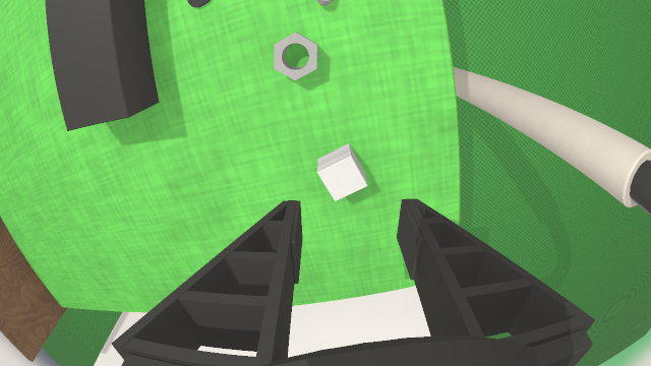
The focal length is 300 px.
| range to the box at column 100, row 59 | 17.1 centimeters. |
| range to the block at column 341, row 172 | 23.8 centimeters. |
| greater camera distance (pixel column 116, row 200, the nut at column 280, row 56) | Pixel column 116, row 200. |
